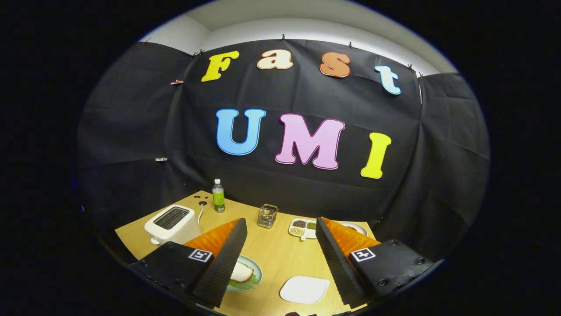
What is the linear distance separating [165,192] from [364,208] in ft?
4.927

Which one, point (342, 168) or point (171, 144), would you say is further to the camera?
point (171, 144)

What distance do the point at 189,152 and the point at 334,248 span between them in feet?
3.693

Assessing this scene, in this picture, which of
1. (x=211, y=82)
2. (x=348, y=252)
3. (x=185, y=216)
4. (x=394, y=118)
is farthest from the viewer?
(x=211, y=82)

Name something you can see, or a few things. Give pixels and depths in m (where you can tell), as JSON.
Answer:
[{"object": "green-labelled bottle", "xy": [218, 196], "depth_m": 0.675}, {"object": "small glass holder", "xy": [267, 215]}, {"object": "white tray", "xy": [305, 290]}, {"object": "white plate", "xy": [357, 227], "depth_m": 0.603}, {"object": "pale green plate", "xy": [257, 268], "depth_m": 0.339}, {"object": "wooden table", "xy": [281, 254], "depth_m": 0.455}]

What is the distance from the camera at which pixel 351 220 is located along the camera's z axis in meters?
0.782

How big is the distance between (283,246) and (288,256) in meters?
0.065

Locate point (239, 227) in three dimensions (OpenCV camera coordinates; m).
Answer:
(-0.042, 0.068, 0.117)

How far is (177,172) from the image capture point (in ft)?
3.031

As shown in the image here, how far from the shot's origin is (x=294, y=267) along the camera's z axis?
0.382 metres

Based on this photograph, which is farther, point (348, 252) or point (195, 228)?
point (195, 228)

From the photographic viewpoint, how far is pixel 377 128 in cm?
68.7

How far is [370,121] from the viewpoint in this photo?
68.9cm

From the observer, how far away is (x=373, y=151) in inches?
28.10

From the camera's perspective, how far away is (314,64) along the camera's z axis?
686mm

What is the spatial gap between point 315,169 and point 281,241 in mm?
460

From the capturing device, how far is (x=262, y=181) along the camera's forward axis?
83.0 centimetres

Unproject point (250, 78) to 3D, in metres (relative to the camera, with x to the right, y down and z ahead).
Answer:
(-0.219, -0.633, 0.758)
